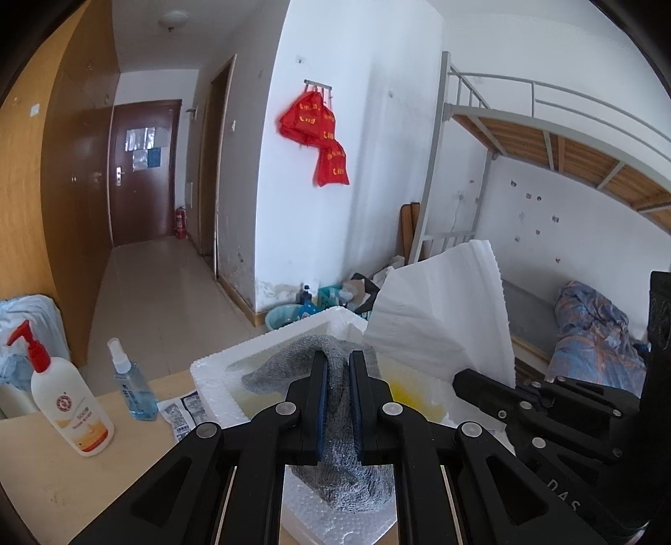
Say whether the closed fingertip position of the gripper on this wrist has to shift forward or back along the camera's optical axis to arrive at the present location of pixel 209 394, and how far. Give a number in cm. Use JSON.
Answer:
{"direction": "forward", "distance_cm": 2.2}

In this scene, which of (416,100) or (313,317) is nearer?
(313,317)

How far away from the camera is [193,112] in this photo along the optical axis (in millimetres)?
2352

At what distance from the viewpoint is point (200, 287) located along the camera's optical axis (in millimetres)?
2025

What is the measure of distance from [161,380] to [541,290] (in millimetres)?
2280

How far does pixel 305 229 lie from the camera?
5.270ft

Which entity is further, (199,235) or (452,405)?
(199,235)

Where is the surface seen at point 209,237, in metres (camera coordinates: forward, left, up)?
(2.481, 1.375, 0.584)

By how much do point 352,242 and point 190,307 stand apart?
1.357m

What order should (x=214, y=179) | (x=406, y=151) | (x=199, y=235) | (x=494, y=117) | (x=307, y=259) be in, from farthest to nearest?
1. (x=199, y=235)
2. (x=214, y=179)
3. (x=406, y=151)
4. (x=307, y=259)
5. (x=494, y=117)

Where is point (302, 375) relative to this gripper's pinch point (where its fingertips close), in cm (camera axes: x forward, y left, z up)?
(-0.9, 1.7, -0.7)

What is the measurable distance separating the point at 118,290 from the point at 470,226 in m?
3.221

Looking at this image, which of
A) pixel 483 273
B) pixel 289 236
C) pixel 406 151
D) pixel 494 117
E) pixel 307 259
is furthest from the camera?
pixel 406 151

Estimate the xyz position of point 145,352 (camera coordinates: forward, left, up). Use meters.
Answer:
(1.251, 1.200, -0.380)

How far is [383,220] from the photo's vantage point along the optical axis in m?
2.064

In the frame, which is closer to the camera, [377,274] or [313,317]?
[313,317]

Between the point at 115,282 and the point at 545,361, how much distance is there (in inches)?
132.81

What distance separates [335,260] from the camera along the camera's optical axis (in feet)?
6.285

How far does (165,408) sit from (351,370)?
0.327 m

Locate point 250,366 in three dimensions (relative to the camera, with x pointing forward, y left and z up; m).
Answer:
(0.197, 0.071, -0.062)

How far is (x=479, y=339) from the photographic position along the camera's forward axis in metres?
0.122

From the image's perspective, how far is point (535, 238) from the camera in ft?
5.073

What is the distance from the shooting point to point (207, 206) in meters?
2.343

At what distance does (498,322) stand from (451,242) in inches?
73.95

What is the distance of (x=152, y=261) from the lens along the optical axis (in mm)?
2366

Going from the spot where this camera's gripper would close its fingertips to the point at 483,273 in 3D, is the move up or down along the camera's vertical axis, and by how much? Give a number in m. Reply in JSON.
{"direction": "up", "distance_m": 0.044}

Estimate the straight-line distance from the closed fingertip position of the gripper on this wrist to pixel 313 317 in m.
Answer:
0.131
